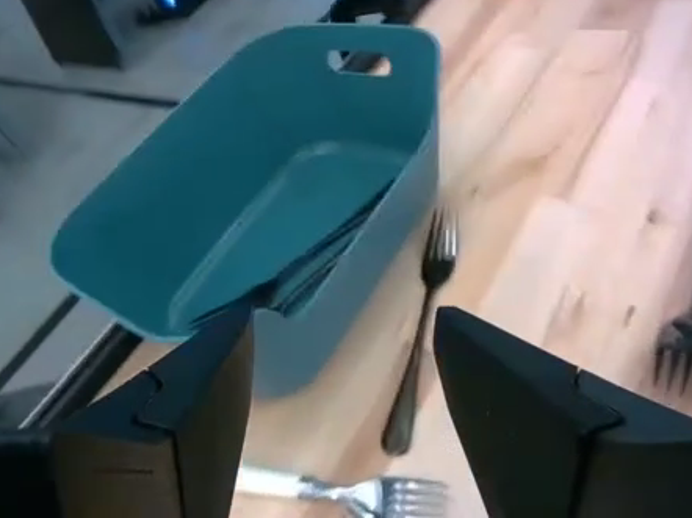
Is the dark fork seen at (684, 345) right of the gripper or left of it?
right

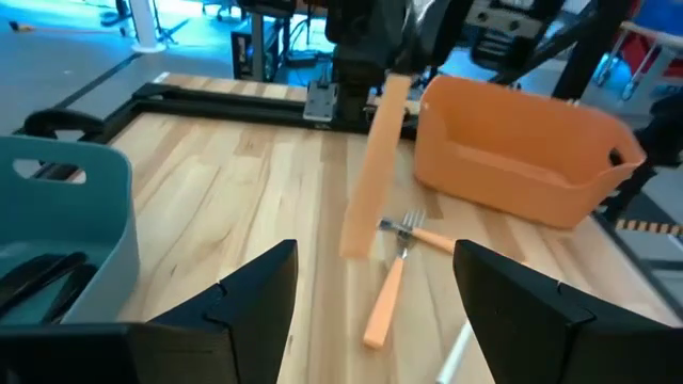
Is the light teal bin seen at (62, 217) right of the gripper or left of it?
left

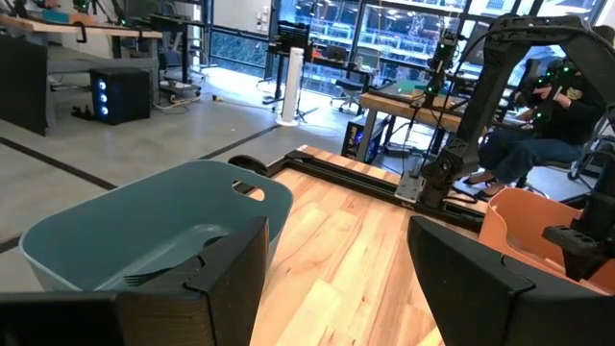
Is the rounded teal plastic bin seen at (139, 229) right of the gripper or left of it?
left

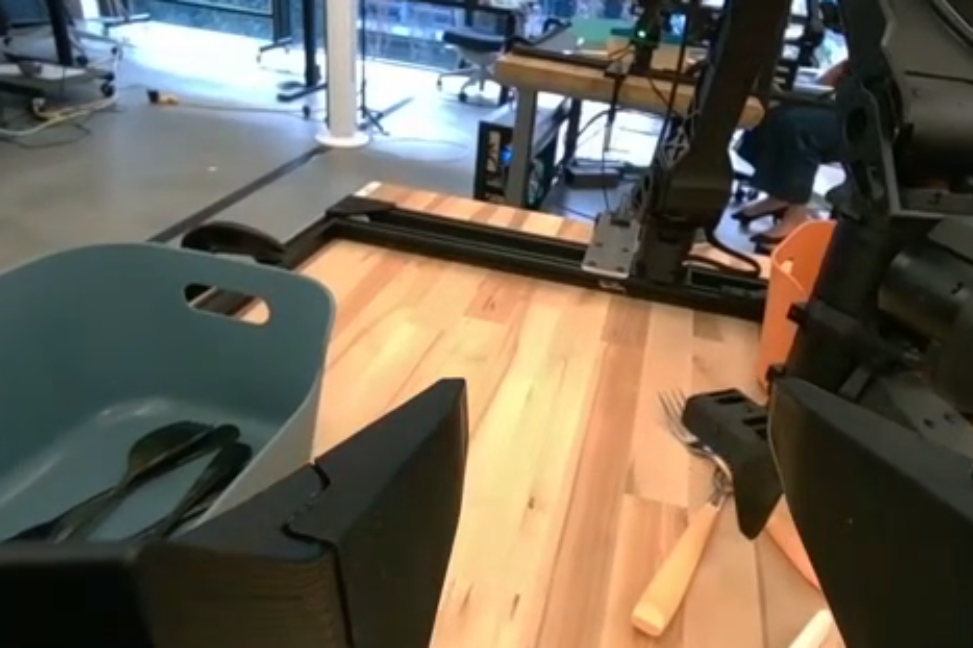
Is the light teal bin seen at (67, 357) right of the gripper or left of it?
left

